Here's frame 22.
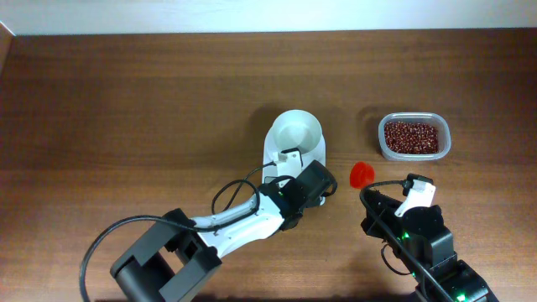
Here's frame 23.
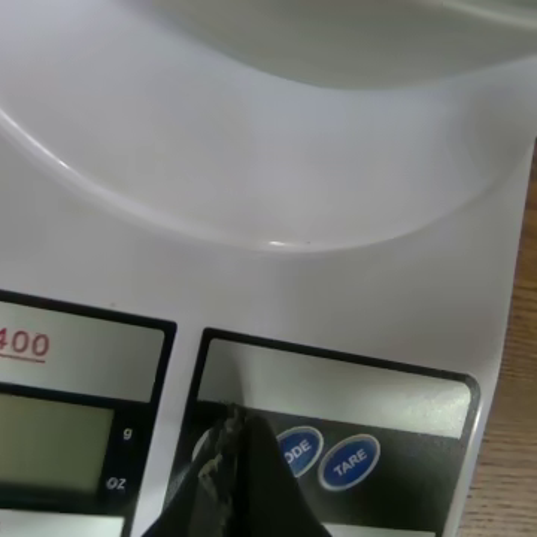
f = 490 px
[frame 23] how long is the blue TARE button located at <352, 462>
1.6 cm

